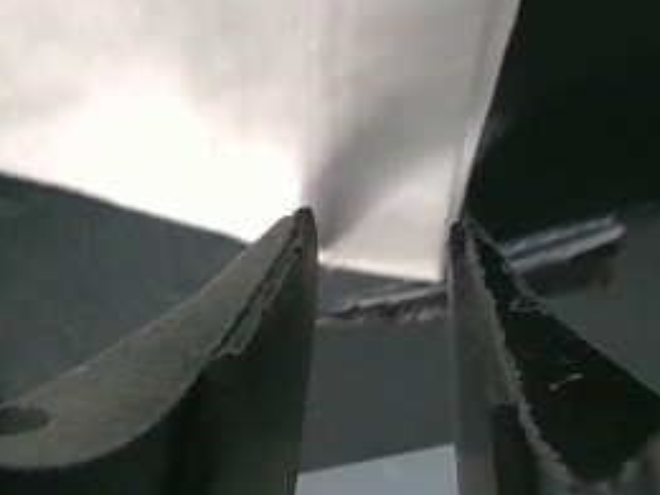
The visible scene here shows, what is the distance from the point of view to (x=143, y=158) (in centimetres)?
15.5

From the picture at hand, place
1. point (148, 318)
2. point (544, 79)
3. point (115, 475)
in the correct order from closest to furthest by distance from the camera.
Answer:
point (115, 475)
point (544, 79)
point (148, 318)

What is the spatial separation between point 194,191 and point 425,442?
0.09m

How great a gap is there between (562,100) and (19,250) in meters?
0.11

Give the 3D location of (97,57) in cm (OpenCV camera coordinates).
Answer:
(-3.1, -2.6, 13.6)

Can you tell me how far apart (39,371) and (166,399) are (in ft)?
0.51

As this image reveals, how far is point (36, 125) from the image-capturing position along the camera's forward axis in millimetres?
153

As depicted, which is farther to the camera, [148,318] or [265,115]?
[148,318]

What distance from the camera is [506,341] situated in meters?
0.10

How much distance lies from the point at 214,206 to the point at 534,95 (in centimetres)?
5.7

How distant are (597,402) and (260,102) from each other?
7.2 centimetres

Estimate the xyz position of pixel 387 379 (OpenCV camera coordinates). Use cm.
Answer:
(1.2, 2.6, 20.0)

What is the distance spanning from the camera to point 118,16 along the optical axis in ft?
0.42

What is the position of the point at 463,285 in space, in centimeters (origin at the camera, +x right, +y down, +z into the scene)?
(1.6, 0.4, 11.8)

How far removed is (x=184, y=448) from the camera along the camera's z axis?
75 millimetres

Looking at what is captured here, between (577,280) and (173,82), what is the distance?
7.1cm

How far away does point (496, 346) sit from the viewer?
9.6 cm

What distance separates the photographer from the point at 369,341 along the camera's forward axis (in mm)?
188

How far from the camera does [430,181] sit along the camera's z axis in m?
0.14

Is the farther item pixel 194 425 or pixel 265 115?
pixel 265 115

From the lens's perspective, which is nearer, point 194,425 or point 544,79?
point 194,425

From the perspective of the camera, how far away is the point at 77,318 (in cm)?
20.5

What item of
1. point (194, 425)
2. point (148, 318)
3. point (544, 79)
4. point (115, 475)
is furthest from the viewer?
point (148, 318)
